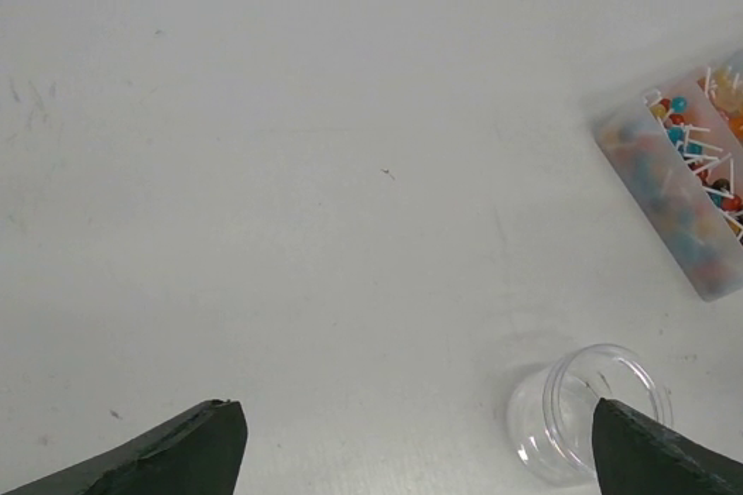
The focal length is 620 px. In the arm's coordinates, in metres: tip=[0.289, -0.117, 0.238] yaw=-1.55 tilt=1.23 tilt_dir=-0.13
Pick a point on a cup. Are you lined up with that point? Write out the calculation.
Cup: at (598, 374)
Spot straight below the gripper: (271, 488)
Gap right in the image ≈ 0.198 m
Gap up in the image ≈ 0.075 m
Image right, in the arm's axes = (cos(yaw), sin(yaw)) = (cos(-1.55), sin(-1.55)) = (0.021, -1.000)
Image up, in the arm's axes = (-sin(yaw), cos(yaw)) = (1.000, 0.021)
Move = gap right · image right + gap up · image up = 0.198 · (0.021, -1.000) + 0.075 · (1.000, 0.021) = (0.079, -0.196) m
Goal = tip + move = (0.289, -0.117) + (0.079, -0.196) = (0.368, -0.313) m
Distance to move = √(0.079² + (-0.196)²) = 0.211 m
Lined up (within 0.02 m)? 0.211 ≥ 0.02, so no
